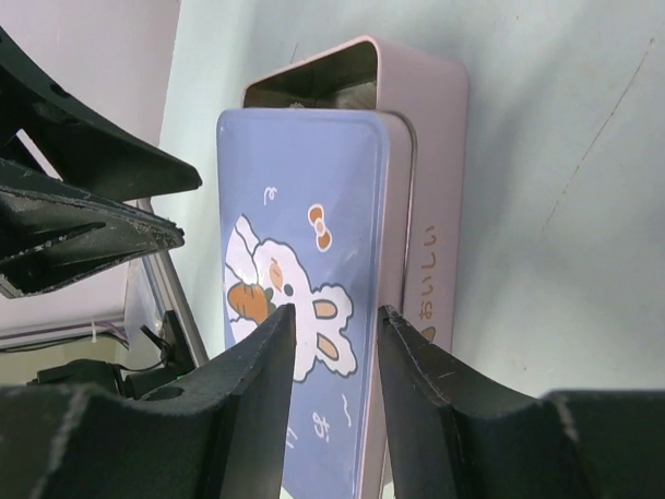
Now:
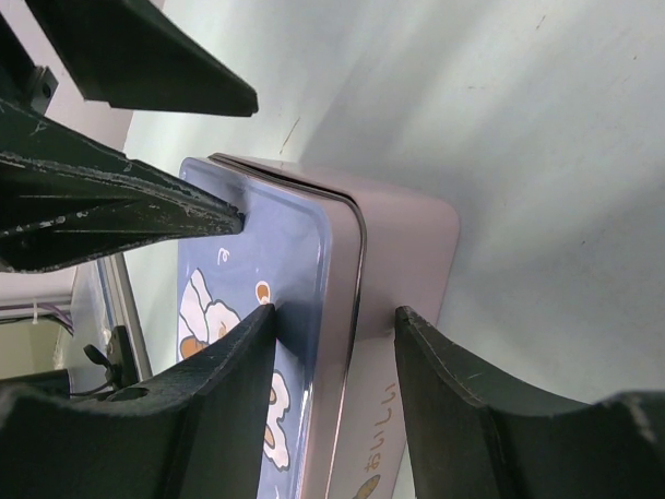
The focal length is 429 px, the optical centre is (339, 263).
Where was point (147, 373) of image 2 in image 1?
[198, 345]
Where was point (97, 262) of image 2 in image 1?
[145, 266]
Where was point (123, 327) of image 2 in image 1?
[173, 311]
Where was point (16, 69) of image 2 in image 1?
moved
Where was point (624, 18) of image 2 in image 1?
out of view
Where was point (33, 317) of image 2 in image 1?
[92, 335]
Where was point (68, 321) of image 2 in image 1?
[123, 336]
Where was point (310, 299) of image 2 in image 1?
moved
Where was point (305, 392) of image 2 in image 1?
moved
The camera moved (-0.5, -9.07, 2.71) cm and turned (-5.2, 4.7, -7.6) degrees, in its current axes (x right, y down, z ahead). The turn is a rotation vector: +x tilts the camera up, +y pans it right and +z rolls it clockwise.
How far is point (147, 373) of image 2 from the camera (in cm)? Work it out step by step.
Match in image 1: (198, 345)
Lens distortion: small
Corrected for the turn = (198, 345) rotated by (5.2, -4.7, 7.6) degrees = (152, 285)
Parallax in y = 285 − 373 = -88 px
Pixels from centre = 285 − 263 = 22 px
Depth = (focal length × move down − pixels from centre × move ahead) / parallax = (429 × (-9.07) − 22 × 2.71) / (-88) = (-3891.03 − 59.62) / (-88) = -3950.65 / (-88) = 44.9 cm
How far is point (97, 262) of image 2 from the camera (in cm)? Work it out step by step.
Match in image 1: (145, 266)
Lens distortion: small
Corrected for the turn = (145, 266) rotated by (5.2, -4.7, 7.6) degrees = (104, 197)
Parallax in y = 197 − 262 = -65 px
Pixels from centre = 197 − 263 = -66 px
Depth = (focal length × move down − pixels from centre × move ahead) / parallax = (429 × (-9.07) − (-66) × 2.71) / (-65) = (-3891.03 − (-178.86)) / (-65) = -3712.17 / (-65) = 57.1 cm
